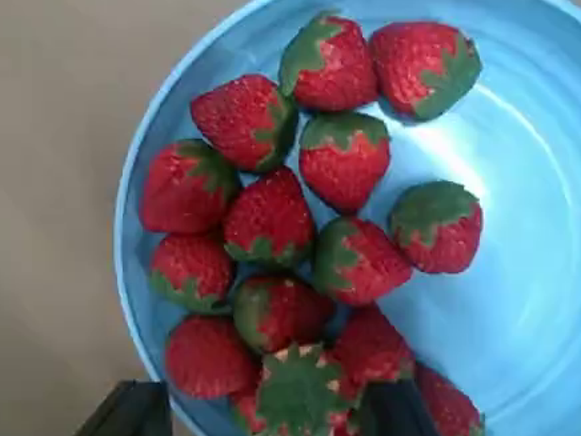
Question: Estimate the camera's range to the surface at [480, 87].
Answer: 181 millimeters or so.

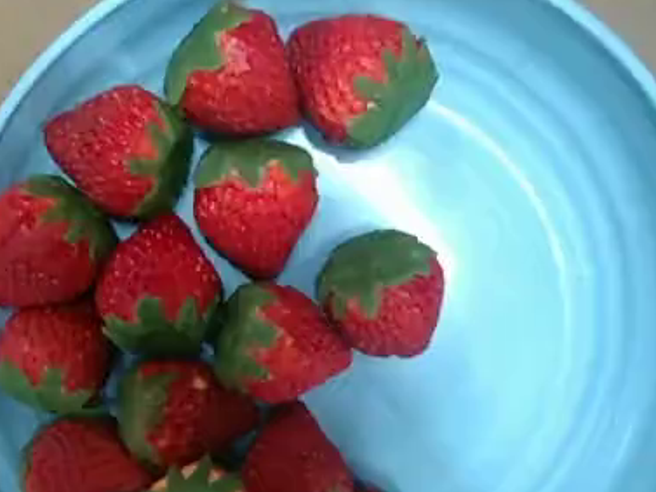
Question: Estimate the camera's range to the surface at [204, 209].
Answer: 160 millimeters or so.

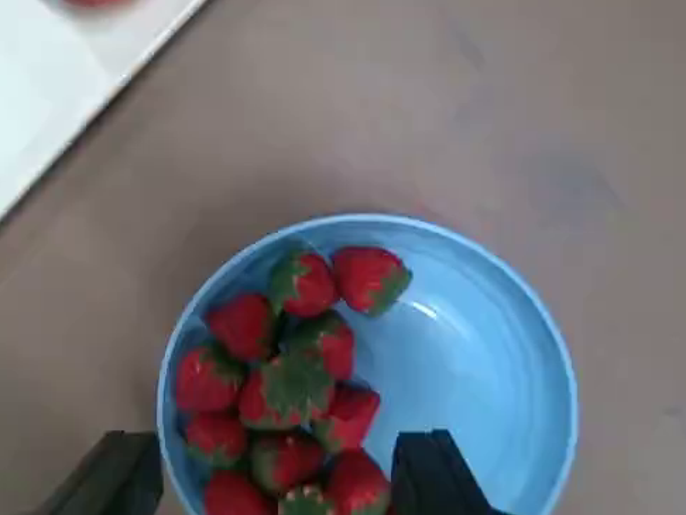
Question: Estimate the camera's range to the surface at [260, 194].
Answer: 266 millimeters or so.

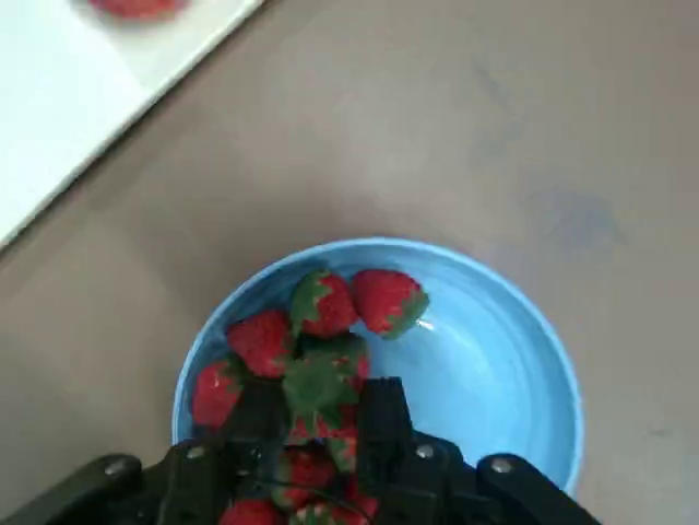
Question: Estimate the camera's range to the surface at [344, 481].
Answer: 214 millimeters or so.

